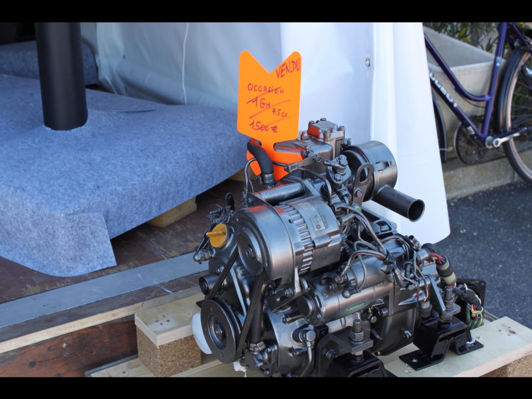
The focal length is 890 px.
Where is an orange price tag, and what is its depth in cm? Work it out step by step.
Location: (269, 105)
Opposite edges: (247, 51), (276, 178)
Size in the image = √((276 − 247)² + (178 − 51)²) = 130 px
Physical size ≈ 24.4 cm
Depth = focal length × physical size ÷ size in the image = 890 × 24.4 ÷ 130 = 167.0 cm
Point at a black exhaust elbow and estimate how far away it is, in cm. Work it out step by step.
Location: (400, 203)
Opposite edges: (377, 193), (422, 213)
Size in the image = √((422 − 377)² + (213 − 193)²) = 49 px
Physical size ≈ 9.1 cm
Depth = focal length × physical size ÷ size in the image = 890 × 9.1 ÷ 49 = 165.3 cm
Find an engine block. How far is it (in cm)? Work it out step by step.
Location: (328, 269)
Opposite edges: (210, 224), (479, 324)
Size in the image = √((479 − 210)² + (324 − 224)²) = 287 px
Physical size ≈ 51.1 cm
Depth = focal length × physical size ÷ size in the image = 890 × 51.1 ÷ 287 = 158.5 cm
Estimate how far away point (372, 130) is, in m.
2.144
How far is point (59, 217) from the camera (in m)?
1.894
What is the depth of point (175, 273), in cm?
197.3
